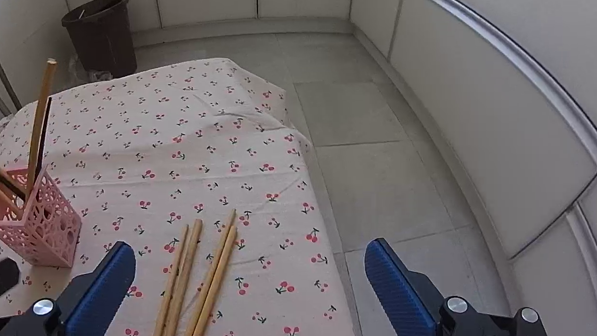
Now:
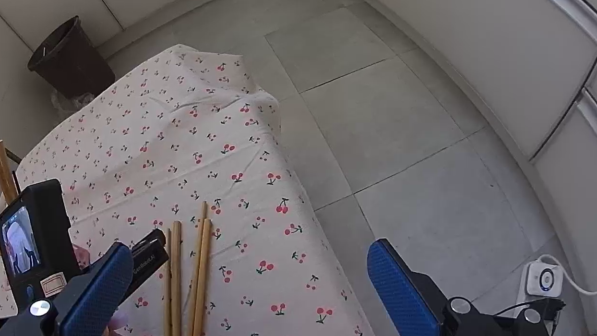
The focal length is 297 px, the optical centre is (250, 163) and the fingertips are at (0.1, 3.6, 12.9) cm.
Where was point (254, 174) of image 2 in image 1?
[289, 199]
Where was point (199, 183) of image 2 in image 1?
[230, 191]
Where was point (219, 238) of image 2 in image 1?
[242, 249]
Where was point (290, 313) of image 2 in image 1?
out of view
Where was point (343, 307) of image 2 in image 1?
out of view
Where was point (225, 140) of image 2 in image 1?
[266, 160]
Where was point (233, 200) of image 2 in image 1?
[264, 217]
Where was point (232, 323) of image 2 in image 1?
out of view
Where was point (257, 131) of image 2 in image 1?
[298, 162]
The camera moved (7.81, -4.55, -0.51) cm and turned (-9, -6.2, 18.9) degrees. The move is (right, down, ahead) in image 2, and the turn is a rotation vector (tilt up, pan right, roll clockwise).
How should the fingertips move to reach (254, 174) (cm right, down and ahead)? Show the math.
In image 1: (289, 199)
Lens distortion: small
With the camera's turn undone = (289, 199) rotated by (9, 6.2, -18.9) degrees = (324, 133)
Shift in x = 324 - 254 = 70 px
Pixels from centre = 324 - 250 = 74 px
Depth = (focal length · move right - pixels from centre · move ahead) / shift = (297 · 7.81 - 74 · (-0.51)) / 70 = (2319.57 - (-37.74)) / 70 = 2357.31 / 70 = 33.7 cm
Right of the camera = (x - centre x) · depth / focal length = (254 - 250) · 33.7 / 297 = 0.5 cm
Down from the camera = (y - centre y) · depth / focal length = (174 - 163) · 33.7 / 297 = 1.2 cm
From the fingertips = (right, down, depth) - fingertips = (0.5, 1.2, 33.7) - (0.1, 3.6, 12.9) = (0.4, -2.4, 20.8) cm
Between the fingers? no
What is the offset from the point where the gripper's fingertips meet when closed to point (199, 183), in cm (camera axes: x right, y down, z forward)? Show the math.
In image 1: (230, 191)
Lens distortion: small
With the camera's turn undone = (230, 191) rotated by (9, 6.2, -18.9) degrees = (264, 145)
Shift in x = 264 - 199 = 65 px
Pixels from centre = 264 - 250 = 14 px
Depth = (focal length · move right - pixels from centre · move ahead) / shift = (297 · 7.81 - 14 · (-0.51)) / 65 = (2319.57 - (-7.14)) / 65 = 2326.71 / 65 = 35.8 cm
Right of the camera ≈ -6.3 cm
Down from the camera ≈ 2.4 cm
From the fingertips = (right, down, depth) - fingertips = (-6.3, 2.4, 35.8) - (0.1, 3.6, 12.9) = (-6.4, -1.2, 22.9) cm
Between the fingers? no
